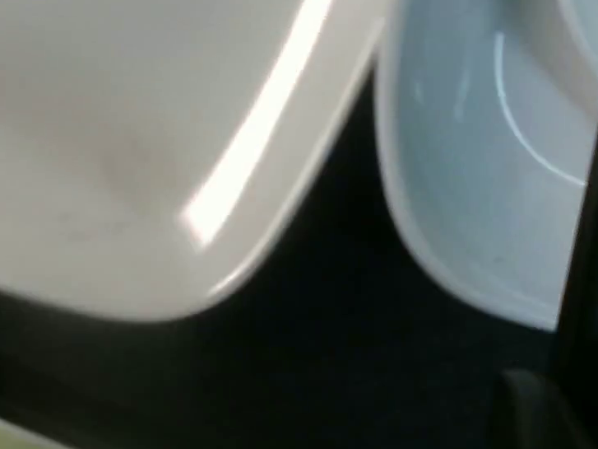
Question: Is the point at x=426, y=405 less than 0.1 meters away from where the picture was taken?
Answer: no

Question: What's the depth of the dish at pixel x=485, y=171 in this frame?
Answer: about 182 millimeters

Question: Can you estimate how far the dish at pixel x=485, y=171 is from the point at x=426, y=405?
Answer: about 69 millimeters

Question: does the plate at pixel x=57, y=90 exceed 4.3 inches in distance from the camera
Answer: yes

